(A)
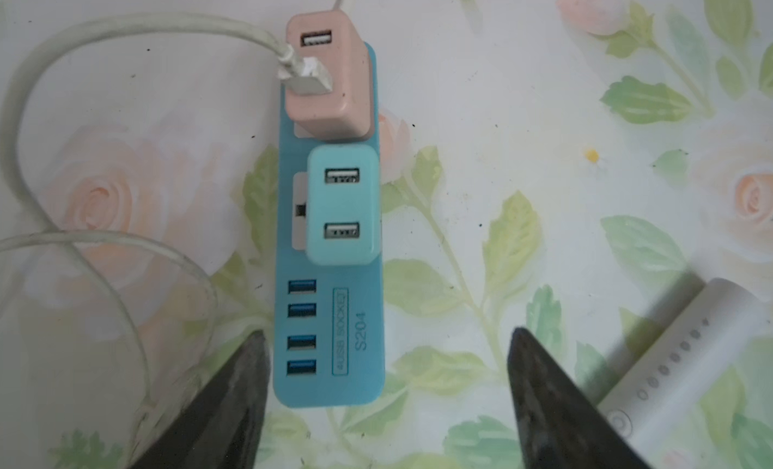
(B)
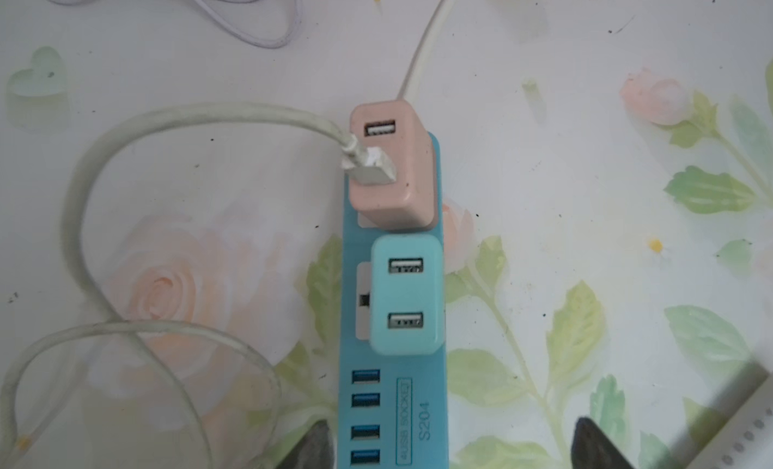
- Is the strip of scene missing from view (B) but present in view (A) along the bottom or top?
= bottom
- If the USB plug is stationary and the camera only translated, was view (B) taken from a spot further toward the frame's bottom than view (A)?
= no
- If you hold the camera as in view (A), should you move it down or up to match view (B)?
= up
